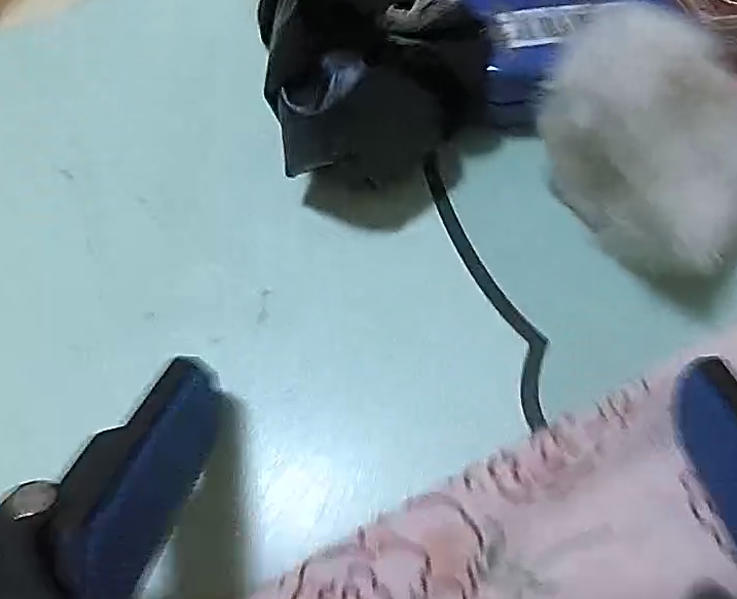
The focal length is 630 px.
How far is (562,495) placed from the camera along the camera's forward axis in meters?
0.106

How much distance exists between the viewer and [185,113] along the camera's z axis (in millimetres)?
172

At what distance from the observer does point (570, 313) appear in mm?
132

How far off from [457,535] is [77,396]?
0.086 meters

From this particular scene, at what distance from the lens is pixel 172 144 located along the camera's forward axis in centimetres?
16.7

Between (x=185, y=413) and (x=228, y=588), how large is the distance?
37 millimetres

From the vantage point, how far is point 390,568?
10.3cm

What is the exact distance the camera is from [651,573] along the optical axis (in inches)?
3.68

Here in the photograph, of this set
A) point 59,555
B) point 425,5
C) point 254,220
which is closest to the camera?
point 59,555

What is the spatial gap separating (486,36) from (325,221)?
58 mm

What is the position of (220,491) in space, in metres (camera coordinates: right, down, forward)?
(-0.030, 0.039, 0.120)

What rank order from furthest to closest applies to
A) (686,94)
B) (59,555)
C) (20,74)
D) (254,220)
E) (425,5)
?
(20,74) > (254,220) > (425,5) > (686,94) > (59,555)

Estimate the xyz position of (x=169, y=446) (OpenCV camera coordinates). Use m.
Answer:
(-0.032, 0.024, 0.096)

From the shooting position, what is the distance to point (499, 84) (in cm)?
14.2

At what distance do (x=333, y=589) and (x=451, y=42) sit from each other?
0.369 feet

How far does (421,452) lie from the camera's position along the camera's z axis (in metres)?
0.121

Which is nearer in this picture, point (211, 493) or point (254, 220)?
point (211, 493)

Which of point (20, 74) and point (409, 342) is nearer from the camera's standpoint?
point (409, 342)

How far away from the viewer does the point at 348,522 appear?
0.378 ft

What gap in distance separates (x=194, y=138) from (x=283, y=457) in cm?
9.2

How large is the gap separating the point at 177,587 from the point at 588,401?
0.090m

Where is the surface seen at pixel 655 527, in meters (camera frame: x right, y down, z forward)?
(0.048, 0.042, 0.098)

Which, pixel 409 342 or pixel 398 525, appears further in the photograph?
pixel 409 342
